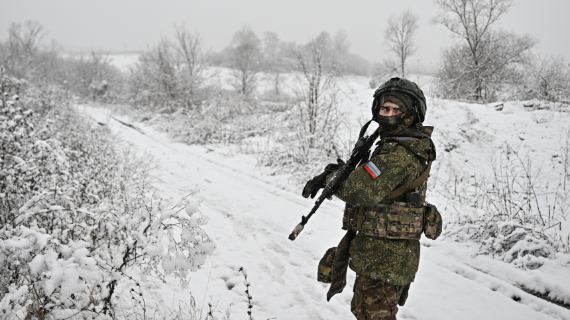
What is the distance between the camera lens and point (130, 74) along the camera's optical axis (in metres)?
32.4

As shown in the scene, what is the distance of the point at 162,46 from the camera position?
21984mm

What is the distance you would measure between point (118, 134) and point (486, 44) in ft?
63.1

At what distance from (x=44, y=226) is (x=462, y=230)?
5409 millimetres

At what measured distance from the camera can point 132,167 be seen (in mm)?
6766

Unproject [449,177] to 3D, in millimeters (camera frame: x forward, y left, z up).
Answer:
(6695, -3865, -404)

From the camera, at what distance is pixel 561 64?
10422 mm

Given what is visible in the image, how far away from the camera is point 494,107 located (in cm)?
991

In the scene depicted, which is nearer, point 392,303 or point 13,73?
point 392,303

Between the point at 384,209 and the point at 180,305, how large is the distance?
2.22 meters

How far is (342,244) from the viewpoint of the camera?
200 centimetres

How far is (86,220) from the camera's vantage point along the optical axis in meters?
3.67

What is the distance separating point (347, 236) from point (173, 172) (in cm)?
690

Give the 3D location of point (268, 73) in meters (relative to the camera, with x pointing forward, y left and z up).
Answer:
(30.78, 1.75, 9.37)

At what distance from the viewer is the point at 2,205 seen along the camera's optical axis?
3568 millimetres

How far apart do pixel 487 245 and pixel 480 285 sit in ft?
2.67

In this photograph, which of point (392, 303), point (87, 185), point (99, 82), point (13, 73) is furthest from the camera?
point (99, 82)

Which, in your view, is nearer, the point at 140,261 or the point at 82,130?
the point at 140,261

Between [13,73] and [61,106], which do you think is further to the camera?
[13,73]

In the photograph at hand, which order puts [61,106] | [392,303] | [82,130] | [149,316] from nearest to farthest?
[392,303] → [149,316] → [82,130] → [61,106]

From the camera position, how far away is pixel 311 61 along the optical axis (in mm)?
8609

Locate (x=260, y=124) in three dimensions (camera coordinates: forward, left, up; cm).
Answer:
(1313, 111, 165)

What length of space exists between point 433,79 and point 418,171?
12.6 m
